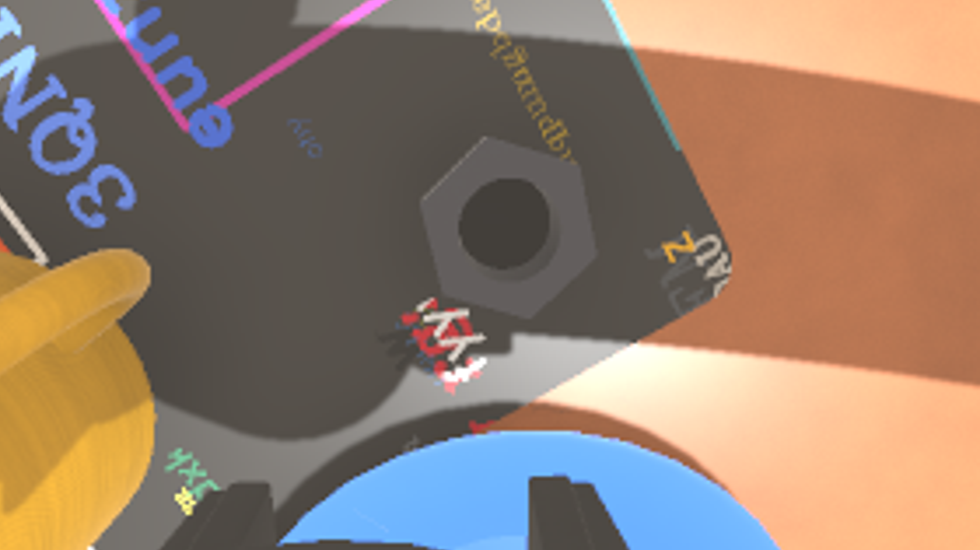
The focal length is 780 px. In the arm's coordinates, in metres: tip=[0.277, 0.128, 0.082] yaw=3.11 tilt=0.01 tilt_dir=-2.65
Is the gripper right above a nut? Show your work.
Nut: at (561, 257)
Where the gripper would land: (419, 378)
Gap right in the image ≈ 0.036 m
Gap up in the image ≈ 0.036 m
Image right, in the arm's axes = (cos(yaw), sin(yaw)) = (cos(3.11), sin(3.11)) = (-1.000, 0.032)
Image up, in the arm's axes = (-sin(yaw), cos(yaw)) = (-0.032, -1.000)
Move = gap right × image right + gap up × image up = 0.036 × (-1.000, 0.032) + 0.036 × (-0.032, -1.000) = (-0.037, -0.035) m
Target = tip + move = (0.277, 0.128) + (-0.037, -0.035) = (0.240, 0.093) m
Distance to move = √((-0.037)² + (-0.035)²) = 0.051 m
Lined up (within 0.02 m)? 0.051 ≥ 0.02, so no
